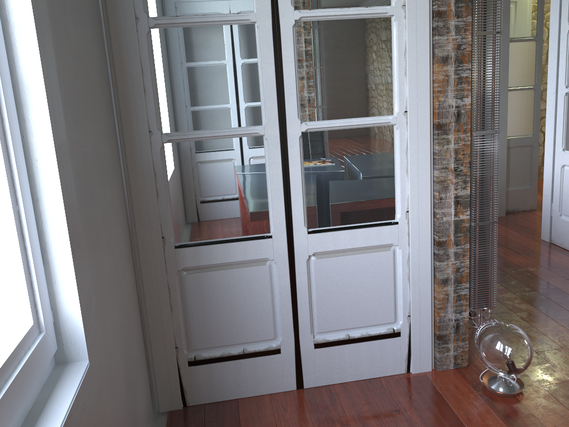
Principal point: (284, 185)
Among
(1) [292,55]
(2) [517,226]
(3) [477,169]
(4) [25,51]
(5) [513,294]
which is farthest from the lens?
(2) [517,226]

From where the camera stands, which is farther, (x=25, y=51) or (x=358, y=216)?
(x=358, y=216)

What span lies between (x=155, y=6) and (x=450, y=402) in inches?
77.5

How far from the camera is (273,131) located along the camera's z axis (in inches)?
77.4

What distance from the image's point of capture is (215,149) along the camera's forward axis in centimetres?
196

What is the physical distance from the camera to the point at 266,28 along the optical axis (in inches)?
74.2

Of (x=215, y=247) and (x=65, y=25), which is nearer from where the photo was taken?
(x=65, y=25)

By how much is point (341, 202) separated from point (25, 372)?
135 cm

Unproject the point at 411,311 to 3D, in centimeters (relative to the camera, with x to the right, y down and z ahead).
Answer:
(57, 56, 220)

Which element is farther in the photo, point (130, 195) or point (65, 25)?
point (130, 195)

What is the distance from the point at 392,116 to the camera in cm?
204

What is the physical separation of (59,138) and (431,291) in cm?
169

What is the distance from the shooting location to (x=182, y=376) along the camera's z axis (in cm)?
211

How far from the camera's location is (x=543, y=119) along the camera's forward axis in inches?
232

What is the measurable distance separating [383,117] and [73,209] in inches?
50.6

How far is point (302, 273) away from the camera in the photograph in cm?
210

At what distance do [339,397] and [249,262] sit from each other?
708 millimetres

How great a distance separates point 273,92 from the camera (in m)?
1.94

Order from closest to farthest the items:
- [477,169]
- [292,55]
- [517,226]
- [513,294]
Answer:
[292,55], [477,169], [513,294], [517,226]

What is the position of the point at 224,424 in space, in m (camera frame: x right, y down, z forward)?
(-0.25, 0.97, 2.01)

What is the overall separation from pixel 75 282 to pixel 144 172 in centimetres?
76

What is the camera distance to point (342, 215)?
2.09 metres

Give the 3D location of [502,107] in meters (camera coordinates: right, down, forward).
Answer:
(1.95, -0.70, 4.40)
